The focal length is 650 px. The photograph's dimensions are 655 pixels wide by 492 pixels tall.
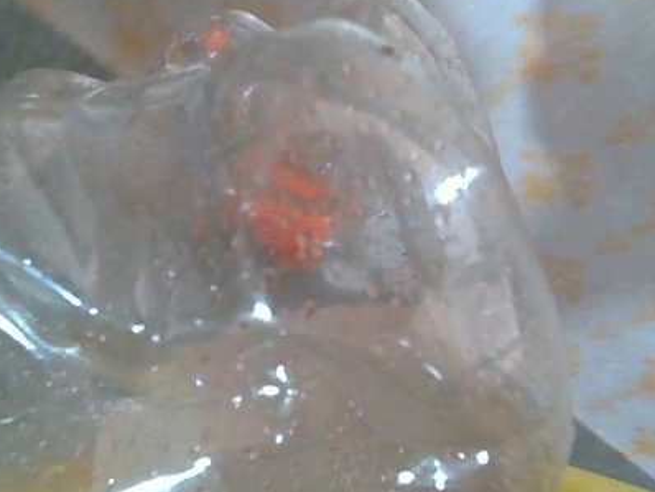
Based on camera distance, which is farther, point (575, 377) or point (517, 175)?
point (575, 377)

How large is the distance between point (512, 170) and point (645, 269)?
0.411 ft

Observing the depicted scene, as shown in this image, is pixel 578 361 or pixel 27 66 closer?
pixel 27 66

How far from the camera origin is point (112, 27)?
18.29 inches

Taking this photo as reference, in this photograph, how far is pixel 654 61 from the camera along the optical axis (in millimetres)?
371

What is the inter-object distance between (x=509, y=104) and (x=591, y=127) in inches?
2.08

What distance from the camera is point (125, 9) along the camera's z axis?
0.450 m

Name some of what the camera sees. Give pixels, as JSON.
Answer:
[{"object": "clear plastic bottle", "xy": [218, 341]}]

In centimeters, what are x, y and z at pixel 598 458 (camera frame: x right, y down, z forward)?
(24.6, 19.3, 59.4)

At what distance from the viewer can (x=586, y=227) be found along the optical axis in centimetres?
46.1

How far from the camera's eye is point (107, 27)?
1.529 ft

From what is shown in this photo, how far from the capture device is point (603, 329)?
52.3 centimetres

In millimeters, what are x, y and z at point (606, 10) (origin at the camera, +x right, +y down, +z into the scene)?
(155, -131, 361)

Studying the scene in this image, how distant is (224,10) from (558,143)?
23.7cm

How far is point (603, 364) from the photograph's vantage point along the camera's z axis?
549mm

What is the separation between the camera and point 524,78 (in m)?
0.401

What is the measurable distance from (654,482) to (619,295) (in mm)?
251

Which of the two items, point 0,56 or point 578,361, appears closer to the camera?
point 0,56
